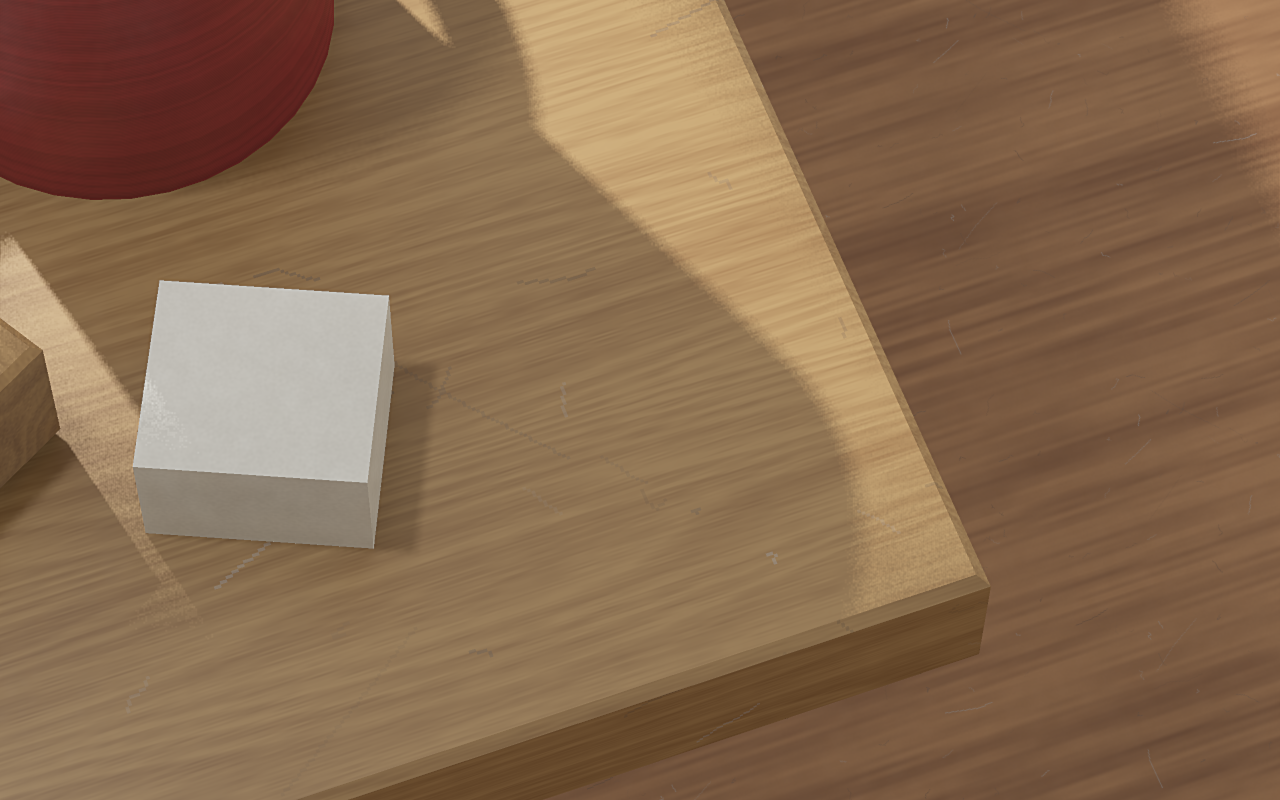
Q: Give the depth of the block located at (265, 414) relative to the camera. (Unit: centimetres)
A: 71.4 cm
Q: What's the 3D distance the block located at (265, 414) to the spot at (310, 412) (centimetres)?
A: 0.7 cm
Q: Give me the depth of the spot at (249, 136). (Unit: centimetres)
A: 76.0 cm
